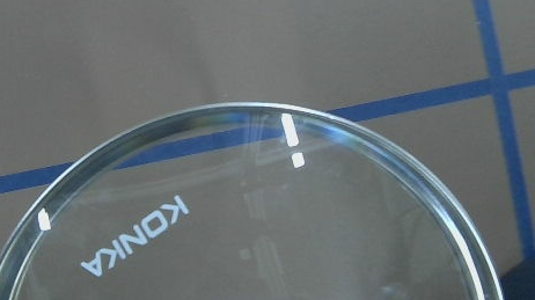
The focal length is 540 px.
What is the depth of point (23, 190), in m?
0.33
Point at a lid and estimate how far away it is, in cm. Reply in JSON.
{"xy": [272, 231], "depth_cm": 25.4}
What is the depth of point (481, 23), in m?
0.33
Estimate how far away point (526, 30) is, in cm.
33.2
